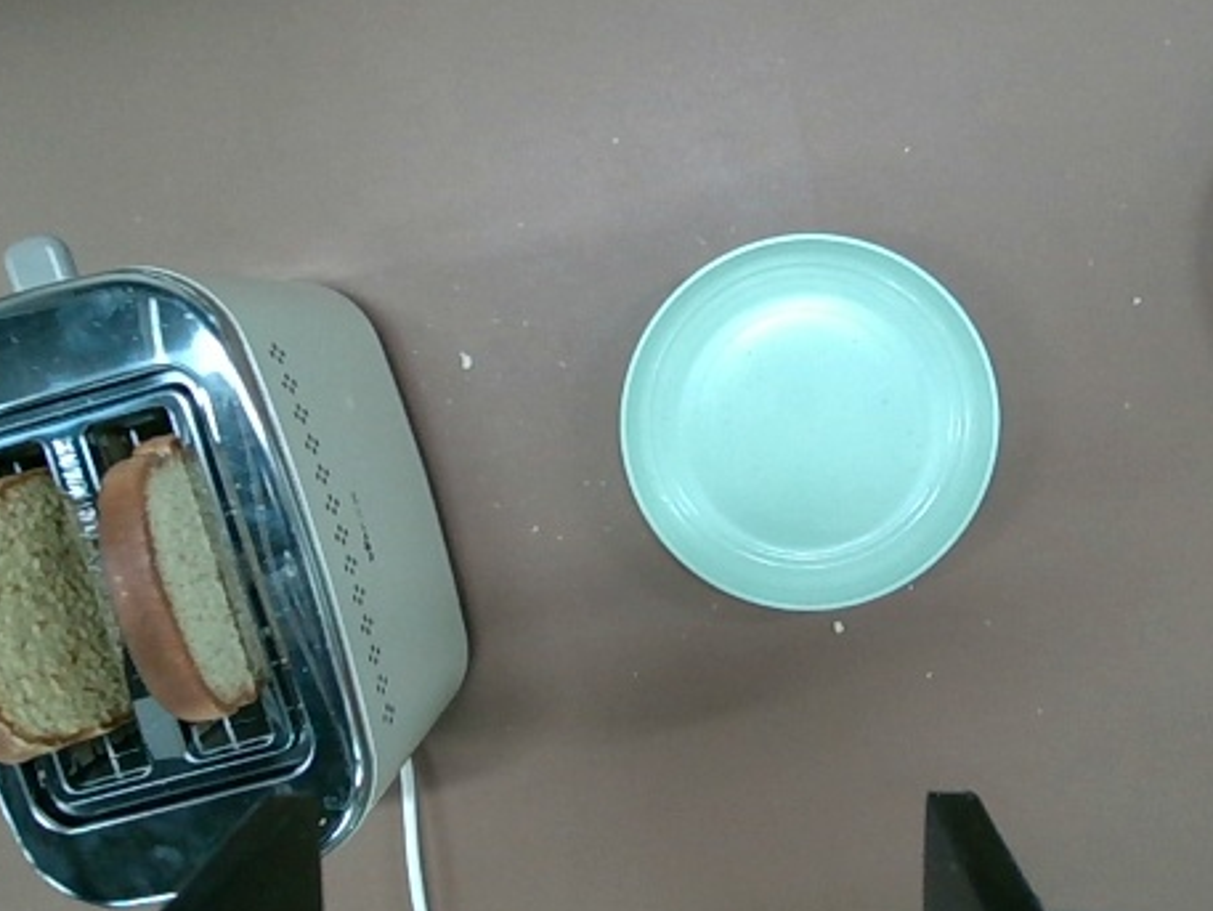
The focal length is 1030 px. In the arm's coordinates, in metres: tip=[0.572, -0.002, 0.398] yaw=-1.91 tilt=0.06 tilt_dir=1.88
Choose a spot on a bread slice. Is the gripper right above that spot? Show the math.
Bread slice: at (1, 598)
Spot straight below the gripper: (708, 448)
Offset right in the image ≈ -0.257 m
Offset up in the image ≈ -0.025 m
Image right, in the arm's axes = (cos(yaw), sin(yaw)) = (cos(-1.91), sin(-1.91)) = (-0.333, -0.943)
Image up, in the arm's axes = (-sin(yaw), cos(yaw)) = (0.943, -0.333)
Move = offset right × image right + offset up × image up = -0.257 × (-0.333, -0.943) + (-0.025) × (0.943, -0.333) = (0.062, 0.251) m
New position = tip + move = (0.572, -0.002) + (0.062, 0.251) = (0.634, 0.249) m
Length of the move = √(0.062² + 0.251²) = 0.259 m
Lined up (within 0.02 m)? 0.259 ≥ 0.02, so no
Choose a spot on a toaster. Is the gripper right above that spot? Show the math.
Toaster: at (65, 373)
Spot straight below the gripper: (708, 448)
Offset right in the image ≈ -0.241 m
Offset up in the image ≈ 0.057 m
Image right, in the arm's axes = (cos(yaw), sin(yaw)) = (cos(-1.91), sin(-1.91)) = (-0.333, -0.943)
Image up, in the arm's axes = (-sin(yaw), cos(yaw)) = (0.943, -0.333)
Move = offset right × image right + offset up × image up = -0.241 × (-0.333, -0.943) + 0.057 × (0.943, -0.333) = (0.134, 0.208) m
New position = tip + move = (0.572, -0.002) + (0.134, 0.208) = (0.706, 0.206) m
Length of the move = √(0.134² + 0.208²) = 0.247 m
Lined up (within 0.02 m)? 0.247 ≥ 0.02, so no
